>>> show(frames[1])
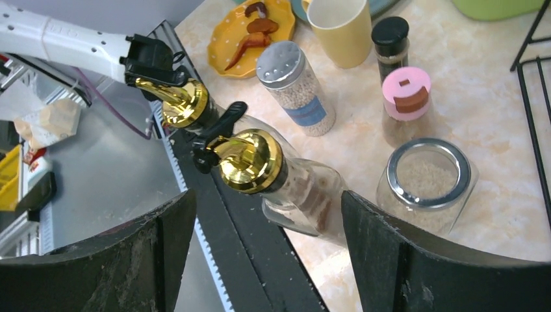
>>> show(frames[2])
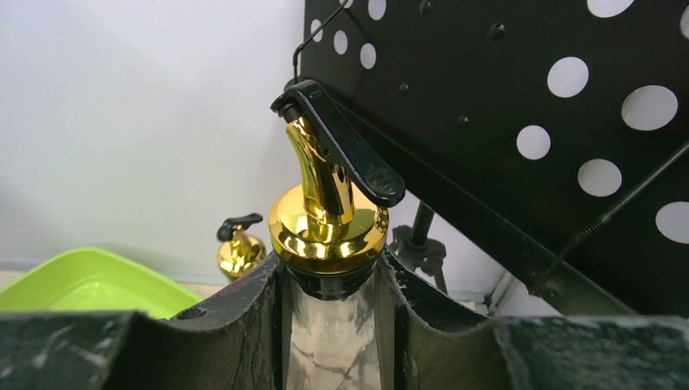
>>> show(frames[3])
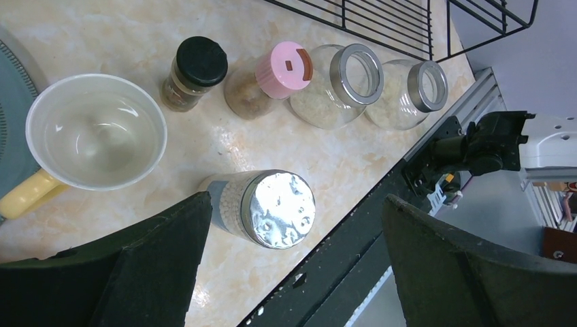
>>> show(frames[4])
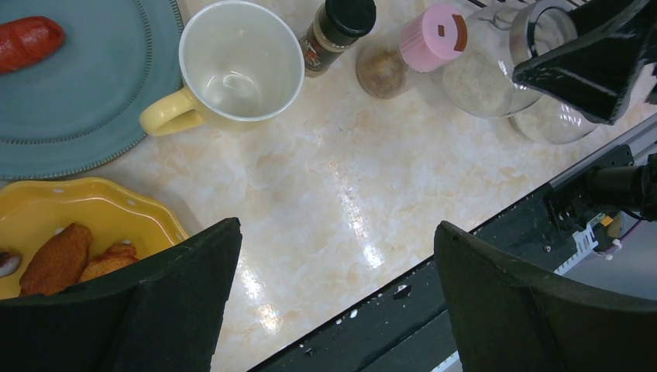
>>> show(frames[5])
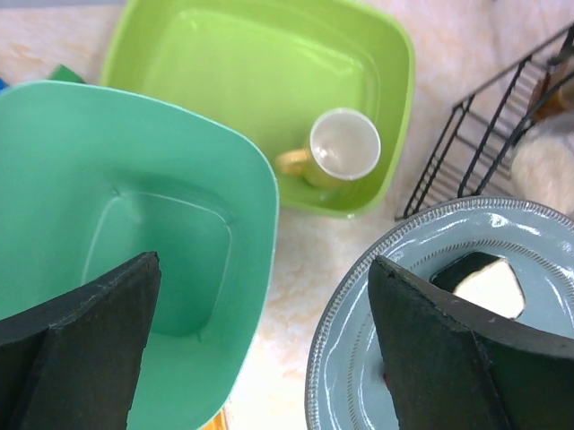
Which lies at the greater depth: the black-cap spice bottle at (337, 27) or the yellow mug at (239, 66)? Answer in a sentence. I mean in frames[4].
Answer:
That would be the yellow mug.
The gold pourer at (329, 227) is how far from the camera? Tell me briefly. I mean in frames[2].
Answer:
10 cm or so.
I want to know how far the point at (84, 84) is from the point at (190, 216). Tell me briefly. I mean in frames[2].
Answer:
About 26 cm, straight-line.
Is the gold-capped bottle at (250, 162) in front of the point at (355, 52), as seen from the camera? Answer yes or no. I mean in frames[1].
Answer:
yes
